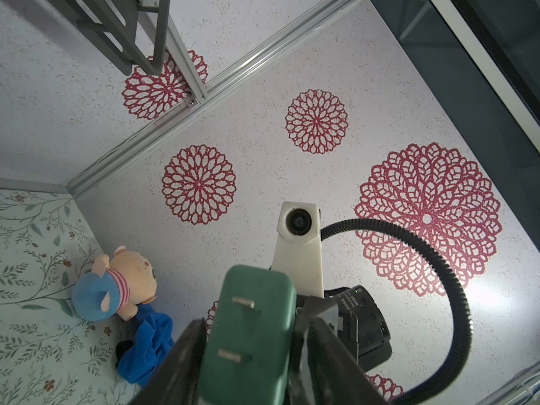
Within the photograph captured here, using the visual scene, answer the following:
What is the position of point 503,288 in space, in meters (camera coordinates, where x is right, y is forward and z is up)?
(0.619, 0.625, -0.214)

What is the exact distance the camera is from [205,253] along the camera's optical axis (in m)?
0.613

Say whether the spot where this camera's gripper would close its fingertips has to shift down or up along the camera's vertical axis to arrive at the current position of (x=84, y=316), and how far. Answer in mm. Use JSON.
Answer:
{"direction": "down", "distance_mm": 136}

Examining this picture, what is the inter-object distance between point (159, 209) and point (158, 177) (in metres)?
0.082

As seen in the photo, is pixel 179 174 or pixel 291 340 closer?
pixel 291 340

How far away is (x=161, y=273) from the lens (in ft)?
1.981

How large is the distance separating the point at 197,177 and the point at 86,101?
277mm

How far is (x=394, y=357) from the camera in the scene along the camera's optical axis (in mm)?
613

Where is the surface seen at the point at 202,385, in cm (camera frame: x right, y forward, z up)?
(-2.1, 6.9, -5.2)

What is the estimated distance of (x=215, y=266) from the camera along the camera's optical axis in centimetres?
61.1

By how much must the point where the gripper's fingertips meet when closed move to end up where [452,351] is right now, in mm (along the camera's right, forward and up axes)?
(108, 39, -30)

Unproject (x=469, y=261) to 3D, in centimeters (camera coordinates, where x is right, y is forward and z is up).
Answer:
(53.5, 62.6, -14.9)

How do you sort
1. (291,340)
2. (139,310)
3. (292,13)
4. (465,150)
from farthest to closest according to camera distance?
(465,150) > (292,13) > (139,310) > (291,340)

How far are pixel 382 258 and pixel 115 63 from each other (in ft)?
2.235

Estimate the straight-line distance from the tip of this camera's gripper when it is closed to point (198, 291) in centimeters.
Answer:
57.1

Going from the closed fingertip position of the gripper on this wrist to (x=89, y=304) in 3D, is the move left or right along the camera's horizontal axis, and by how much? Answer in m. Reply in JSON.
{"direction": "left", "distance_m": 0.307}

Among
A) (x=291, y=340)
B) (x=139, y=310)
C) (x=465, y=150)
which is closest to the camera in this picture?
(x=291, y=340)

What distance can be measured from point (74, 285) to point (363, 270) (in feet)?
2.109

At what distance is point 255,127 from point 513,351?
88.2 centimetres

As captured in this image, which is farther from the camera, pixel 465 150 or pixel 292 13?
pixel 465 150

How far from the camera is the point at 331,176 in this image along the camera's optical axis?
0.631 m

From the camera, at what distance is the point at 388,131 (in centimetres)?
63.9

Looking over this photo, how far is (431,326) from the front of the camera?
620mm

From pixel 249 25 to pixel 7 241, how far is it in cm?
61.1

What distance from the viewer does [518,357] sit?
2.032ft

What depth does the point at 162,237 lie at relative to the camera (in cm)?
61.0
